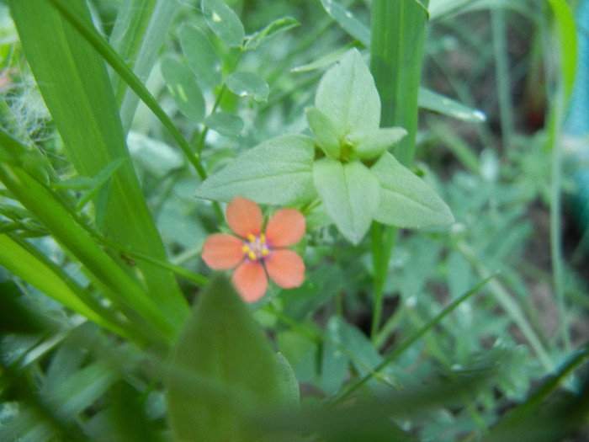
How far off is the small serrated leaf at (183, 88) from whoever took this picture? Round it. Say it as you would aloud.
Ten centimetres
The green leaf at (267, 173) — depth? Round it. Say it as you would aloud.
Eight centimetres
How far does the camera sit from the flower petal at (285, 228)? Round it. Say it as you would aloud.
Eight centimetres
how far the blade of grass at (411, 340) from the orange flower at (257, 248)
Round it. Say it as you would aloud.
Two centimetres
